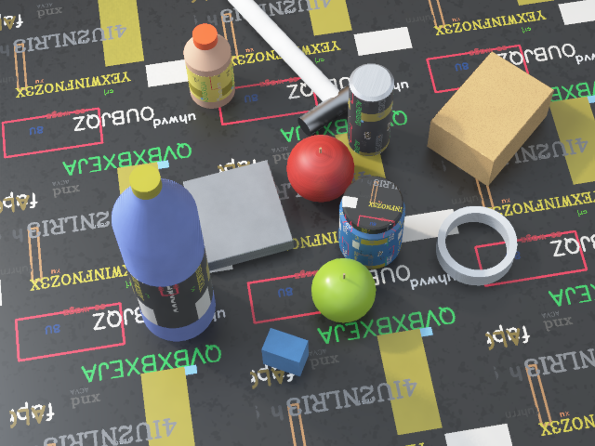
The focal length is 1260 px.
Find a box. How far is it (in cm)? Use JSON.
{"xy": [489, 118], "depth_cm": 152.1}
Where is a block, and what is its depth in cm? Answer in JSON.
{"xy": [284, 352], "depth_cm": 140.6}
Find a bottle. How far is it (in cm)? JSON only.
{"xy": [165, 255], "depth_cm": 126.1}
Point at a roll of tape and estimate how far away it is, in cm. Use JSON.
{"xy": [481, 217], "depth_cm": 151.5}
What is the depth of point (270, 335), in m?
1.416
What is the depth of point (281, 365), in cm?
143.1
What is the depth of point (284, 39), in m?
1.624
